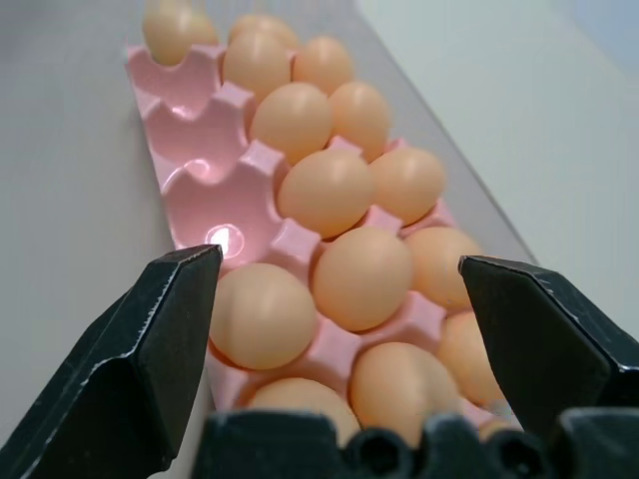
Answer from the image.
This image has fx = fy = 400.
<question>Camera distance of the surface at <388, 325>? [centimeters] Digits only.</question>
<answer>16.2</answer>
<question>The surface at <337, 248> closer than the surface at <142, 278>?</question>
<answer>No.</answer>
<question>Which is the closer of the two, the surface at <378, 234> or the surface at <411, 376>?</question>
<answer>surface at <411, 376></answer>
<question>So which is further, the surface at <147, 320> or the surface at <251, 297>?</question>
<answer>surface at <251, 297></answer>
